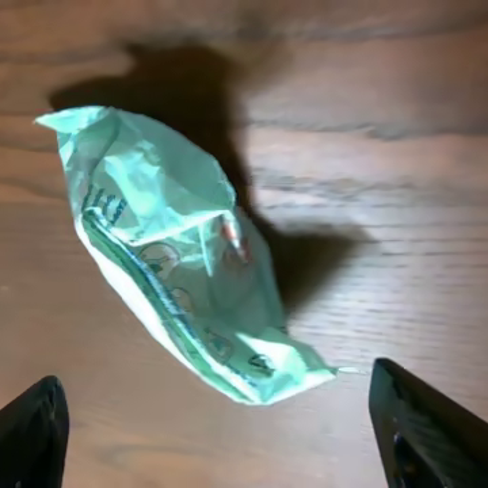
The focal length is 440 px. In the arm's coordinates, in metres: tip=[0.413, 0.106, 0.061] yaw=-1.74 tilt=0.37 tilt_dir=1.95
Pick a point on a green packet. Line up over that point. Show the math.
Green packet: at (176, 246)
Where the gripper would land: (267, 241)
Offset right in the picture: about -0.023 m
Offset up in the picture: about 0.009 m
Picture right, in the arm's axes = (cos(yaw), sin(yaw)) = (cos(-1.74), sin(-1.74)) = (-0.168, -0.986)
Picture up, in the arm's axes = (-sin(yaw), cos(yaw)) = (0.986, -0.168)
Move = offset right * picture right + offset up * picture up = -0.023 * (-0.168, -0.986) + 0.009 * (0.986, -0.168) = (0.013, 0.021) m
New position = tip + move = (0.413, 0.106) + (0.013, 0.021) = (0.426, 0.127) m
Length of the move = sqrt(0.013^2 + 0.021^2) = 0.025 m
Lined up already (within 0.02 m)? 0.025 >= 0.02, so no
